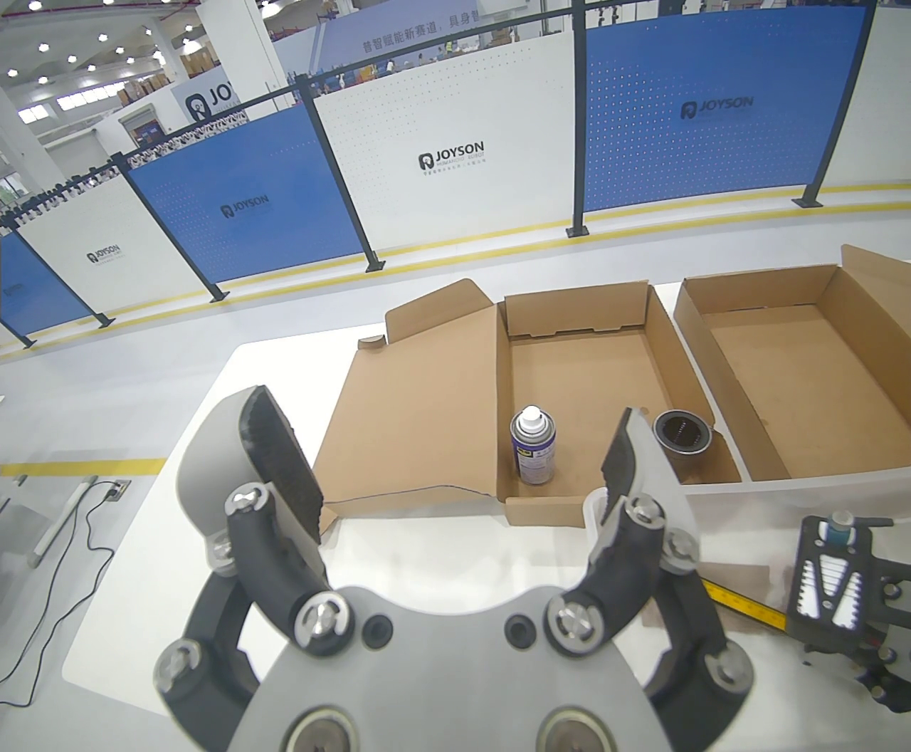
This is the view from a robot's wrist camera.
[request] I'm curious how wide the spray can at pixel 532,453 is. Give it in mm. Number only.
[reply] 42
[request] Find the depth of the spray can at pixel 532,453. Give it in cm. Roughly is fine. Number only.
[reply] 33
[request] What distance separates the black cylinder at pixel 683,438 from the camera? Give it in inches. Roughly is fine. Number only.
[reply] 13
